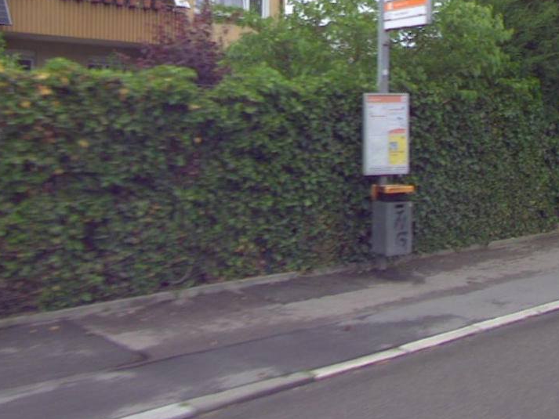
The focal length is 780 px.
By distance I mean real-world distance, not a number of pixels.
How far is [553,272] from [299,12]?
16.4 feet

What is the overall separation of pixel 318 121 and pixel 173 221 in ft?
6.55

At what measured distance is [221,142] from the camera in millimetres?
7205

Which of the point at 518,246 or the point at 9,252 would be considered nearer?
the point at 9,252

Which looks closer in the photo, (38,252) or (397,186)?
(38,252)

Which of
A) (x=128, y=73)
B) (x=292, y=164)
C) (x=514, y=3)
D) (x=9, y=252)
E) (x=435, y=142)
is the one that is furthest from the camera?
(x=514, y=3)

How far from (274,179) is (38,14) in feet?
40.4

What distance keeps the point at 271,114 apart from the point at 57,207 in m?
2.39

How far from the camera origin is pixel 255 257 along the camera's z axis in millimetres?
7617

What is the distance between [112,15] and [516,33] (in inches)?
442

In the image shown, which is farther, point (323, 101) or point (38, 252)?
point (323, 101)

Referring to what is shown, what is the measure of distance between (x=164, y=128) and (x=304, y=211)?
2.05m

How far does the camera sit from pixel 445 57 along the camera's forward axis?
10277 mm

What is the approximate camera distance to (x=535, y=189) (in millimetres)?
11378

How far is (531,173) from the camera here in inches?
443

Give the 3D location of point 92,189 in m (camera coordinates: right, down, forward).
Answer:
(-1.52, -0.15, 6.22)

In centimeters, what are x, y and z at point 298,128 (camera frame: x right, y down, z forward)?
(18, -78, 782)

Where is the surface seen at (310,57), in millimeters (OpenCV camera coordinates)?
(392, -1918, 10212)

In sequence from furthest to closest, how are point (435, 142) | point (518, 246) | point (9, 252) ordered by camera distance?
1. point (518, 246)
2. point (435, 142)
3. point (9, 252)

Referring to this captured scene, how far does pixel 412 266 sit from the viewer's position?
8.70m

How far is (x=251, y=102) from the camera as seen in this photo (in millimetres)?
7266

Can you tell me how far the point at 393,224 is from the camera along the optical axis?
8232mm

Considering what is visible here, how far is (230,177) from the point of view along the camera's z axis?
722 cm
